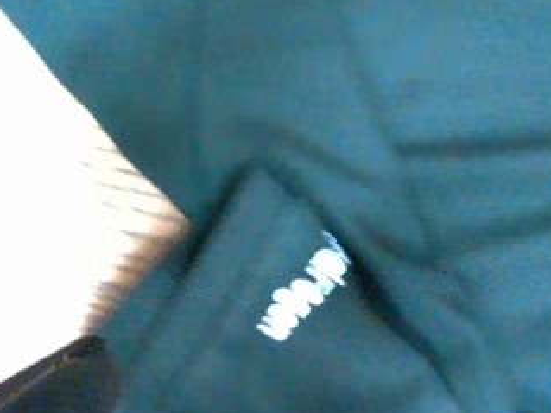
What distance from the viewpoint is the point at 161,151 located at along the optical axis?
0.209 m

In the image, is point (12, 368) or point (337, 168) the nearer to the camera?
point (337, 168)

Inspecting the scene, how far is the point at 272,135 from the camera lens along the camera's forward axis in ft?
0.673

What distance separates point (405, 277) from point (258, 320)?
2.21 inches

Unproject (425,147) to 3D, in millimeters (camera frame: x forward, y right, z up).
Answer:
(200, 55, 22)

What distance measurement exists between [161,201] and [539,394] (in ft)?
0.525

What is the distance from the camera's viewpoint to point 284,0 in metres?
0.199

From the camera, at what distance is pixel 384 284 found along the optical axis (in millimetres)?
208

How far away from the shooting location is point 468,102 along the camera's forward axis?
197 millimetres

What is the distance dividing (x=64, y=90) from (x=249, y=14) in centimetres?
7.1

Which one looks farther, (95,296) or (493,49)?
(95,296)

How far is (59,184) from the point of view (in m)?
0.214

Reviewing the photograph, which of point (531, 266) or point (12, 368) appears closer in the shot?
point (531, 266)

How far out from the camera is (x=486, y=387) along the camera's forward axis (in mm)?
209

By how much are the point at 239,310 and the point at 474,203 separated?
0.310 feet

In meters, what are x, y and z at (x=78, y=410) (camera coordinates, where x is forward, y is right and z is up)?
(0.090, -0.029, -0.030)

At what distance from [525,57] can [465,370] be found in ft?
0.392

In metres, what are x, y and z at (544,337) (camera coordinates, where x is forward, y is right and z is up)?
(0.205, 0.102, -0.050)

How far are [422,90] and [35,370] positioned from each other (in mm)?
157

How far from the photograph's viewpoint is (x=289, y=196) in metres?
0.207

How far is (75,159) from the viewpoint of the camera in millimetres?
212
